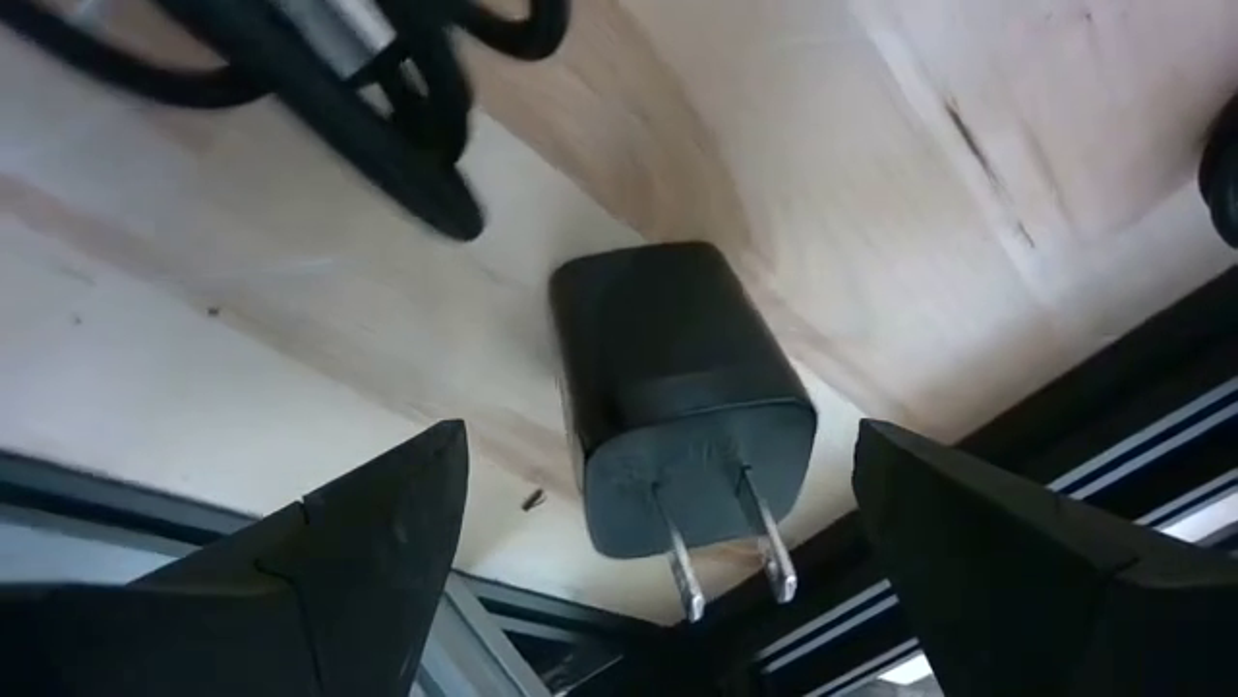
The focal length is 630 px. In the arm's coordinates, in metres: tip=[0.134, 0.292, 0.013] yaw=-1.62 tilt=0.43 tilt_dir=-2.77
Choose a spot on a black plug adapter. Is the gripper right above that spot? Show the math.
Black plug adapter: at (676, 419)
Where the gripper would land: (677, 453)
Error right in the picture ≈ -0.006 m
Error up in the picture ≈ 0.026 m
Picture right, in the arm's axes = (cos(yaw), sin(yaw)) = (cos(-1.62), sin(-1.62)) = (-0.049, -0.999)
Picture up, in the arm's axes = (-sin(yaw), cos(yaw)) = (0.999, -0.049)
Move = error right × picture right + error up × picture up = -0.006 × (-0.049, -0.999) + 0.026 × (0.999, -0.049) = (0.026, 0.005) m
New position = tip + move = (0.134, 0.292) + (0.026, 0.005) = (0.160, 0.297) m
Length of the move = √(0.026² + 0.005²) = 0.026 m
Lined up (within 0.02 m)? 0.026 ≥ 0.02, so no
